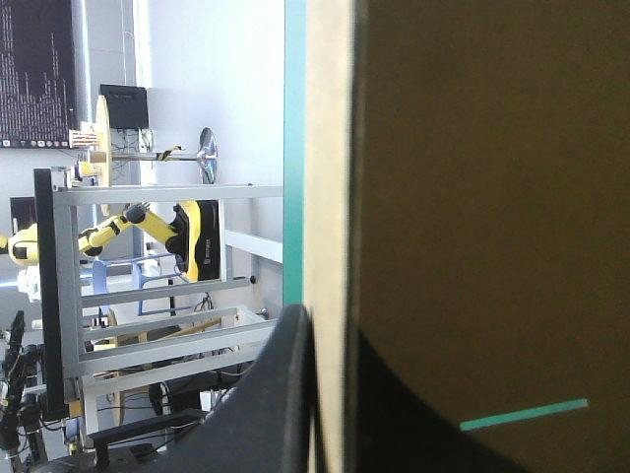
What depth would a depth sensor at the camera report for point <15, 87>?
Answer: 4.28 m
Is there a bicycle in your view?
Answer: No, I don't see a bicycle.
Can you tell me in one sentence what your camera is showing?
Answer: A large brown panel with a pale edge fills the right side of the view, with dark gripper fingers at the bottom and a robotics workspace behind on the left.
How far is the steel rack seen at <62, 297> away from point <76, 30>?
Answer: 3.81 m
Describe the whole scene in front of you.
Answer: A flat brown panel stands close to the camera and blocks most of the right side, with my dark fingers at its lower edge. On the left, the room appears turned sideways, with a grey metal frame, yellow and black robot arms, and a dark screen showing lines of text. A pale wall and assorted cables and equipment are also visible.
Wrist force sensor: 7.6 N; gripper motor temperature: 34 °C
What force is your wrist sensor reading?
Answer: 7.6 N
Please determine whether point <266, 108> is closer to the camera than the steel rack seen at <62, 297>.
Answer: no
